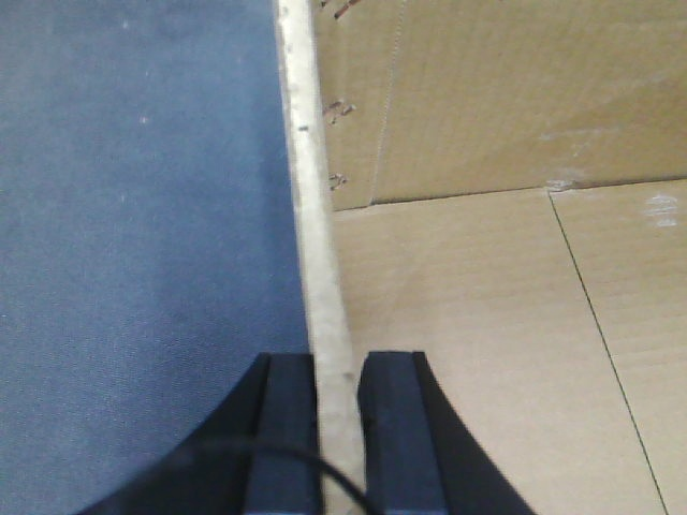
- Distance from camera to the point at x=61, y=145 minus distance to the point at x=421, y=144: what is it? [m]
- By about 0.233m.
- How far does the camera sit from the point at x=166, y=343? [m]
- Its depth is about 0.414m.
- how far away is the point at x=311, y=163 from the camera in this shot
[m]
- The camera is 0.113m from the point at x=311, y=163.
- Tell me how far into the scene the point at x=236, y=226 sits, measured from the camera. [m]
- Roughly 0.448m.
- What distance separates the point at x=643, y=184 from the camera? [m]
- Around 0.344m.
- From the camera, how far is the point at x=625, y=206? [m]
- Somewhere near 0.336m.
